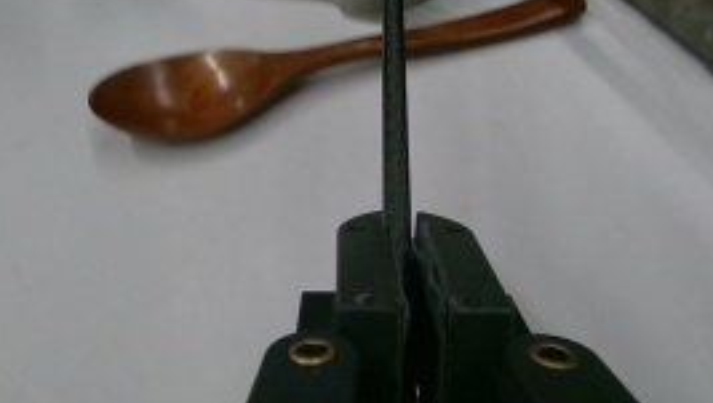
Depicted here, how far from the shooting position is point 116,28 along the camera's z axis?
25.4cm

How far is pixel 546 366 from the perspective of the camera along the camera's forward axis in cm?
6.4

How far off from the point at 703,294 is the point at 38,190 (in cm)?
21.2

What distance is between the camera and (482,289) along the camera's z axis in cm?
7.4

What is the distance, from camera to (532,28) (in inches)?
8.57

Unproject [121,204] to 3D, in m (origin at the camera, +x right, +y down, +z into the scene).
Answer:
(-0.080, 0.001, 0.195)

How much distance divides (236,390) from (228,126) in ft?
0.299

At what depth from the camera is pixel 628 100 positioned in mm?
197

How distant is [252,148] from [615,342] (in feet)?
0.422

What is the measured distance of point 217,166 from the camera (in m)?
0.200

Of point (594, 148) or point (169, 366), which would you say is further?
point (594, 148)

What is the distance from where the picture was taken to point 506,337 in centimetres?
7.0

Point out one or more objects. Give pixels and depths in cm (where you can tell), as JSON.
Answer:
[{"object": "thin black chopstick", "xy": [393, 68]}, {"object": "brown wooden spoon", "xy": [217, 86], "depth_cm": 20.6}]

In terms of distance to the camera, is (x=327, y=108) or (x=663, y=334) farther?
(x=327, y=108)

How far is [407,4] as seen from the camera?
235mm

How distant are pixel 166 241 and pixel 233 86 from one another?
0.197 feet

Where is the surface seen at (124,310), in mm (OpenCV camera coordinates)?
(-70, 33, 171)

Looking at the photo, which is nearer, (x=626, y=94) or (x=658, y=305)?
(x=658, y=305)
